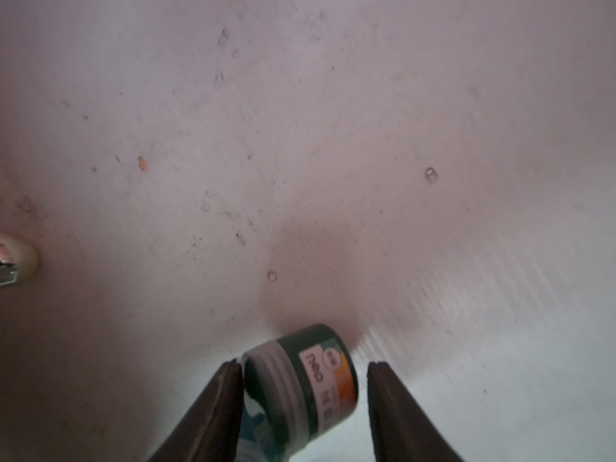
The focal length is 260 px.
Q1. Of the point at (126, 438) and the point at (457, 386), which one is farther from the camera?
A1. point at (126, 438)

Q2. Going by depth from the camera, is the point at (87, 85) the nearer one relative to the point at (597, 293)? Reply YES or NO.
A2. NO

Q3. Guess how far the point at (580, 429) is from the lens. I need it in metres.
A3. 0.105

